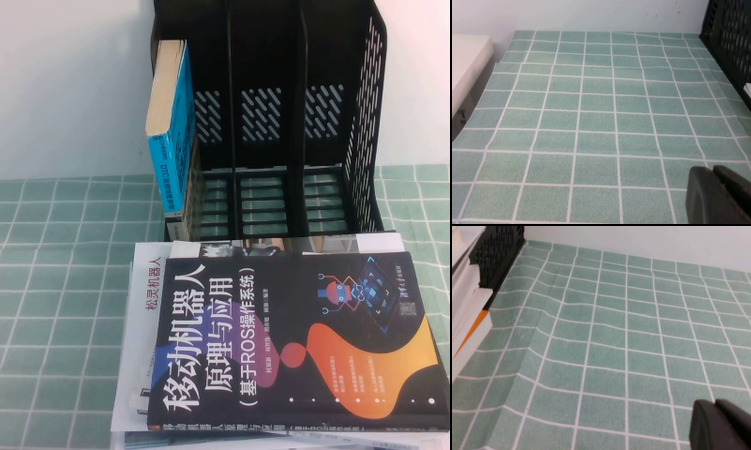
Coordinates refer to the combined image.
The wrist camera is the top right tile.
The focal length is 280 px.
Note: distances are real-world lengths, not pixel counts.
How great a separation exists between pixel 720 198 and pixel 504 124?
0.328m

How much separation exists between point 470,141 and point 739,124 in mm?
352

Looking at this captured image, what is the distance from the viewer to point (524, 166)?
319 millimetres

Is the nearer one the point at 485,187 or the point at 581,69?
the point at 485,187

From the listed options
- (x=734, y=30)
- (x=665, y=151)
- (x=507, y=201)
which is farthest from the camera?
(x=734, y=30)

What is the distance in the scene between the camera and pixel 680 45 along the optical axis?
57.9cm

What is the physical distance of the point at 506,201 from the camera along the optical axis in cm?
28.4

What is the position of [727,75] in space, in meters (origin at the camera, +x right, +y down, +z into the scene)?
(0.214, -0.068, 0.492)

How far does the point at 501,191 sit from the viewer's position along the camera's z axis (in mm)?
292

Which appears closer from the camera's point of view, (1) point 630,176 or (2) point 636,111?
(1) point 630,176

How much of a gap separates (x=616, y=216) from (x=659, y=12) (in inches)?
18.07

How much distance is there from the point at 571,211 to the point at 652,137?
0.473 feet

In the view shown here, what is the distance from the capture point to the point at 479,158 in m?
0.326

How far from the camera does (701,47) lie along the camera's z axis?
57.6 centimetres

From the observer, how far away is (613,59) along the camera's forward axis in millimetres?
527

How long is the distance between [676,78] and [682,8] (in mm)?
195

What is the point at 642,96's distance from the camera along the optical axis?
0.437 meters

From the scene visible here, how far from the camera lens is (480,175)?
0.306 m

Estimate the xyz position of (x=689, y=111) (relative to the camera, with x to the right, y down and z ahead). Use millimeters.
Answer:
(126, -5, 414)

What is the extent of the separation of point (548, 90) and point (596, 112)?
3.62 inches

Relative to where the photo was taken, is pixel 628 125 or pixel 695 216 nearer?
pixel 695 216

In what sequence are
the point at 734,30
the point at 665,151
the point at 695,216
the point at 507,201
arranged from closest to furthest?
1. the point at 695,216
2. the point at 507,201
3. the point at 665,151
4. the point at 734,30

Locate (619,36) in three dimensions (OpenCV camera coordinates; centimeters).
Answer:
(3.6, -16.8, 60.5)
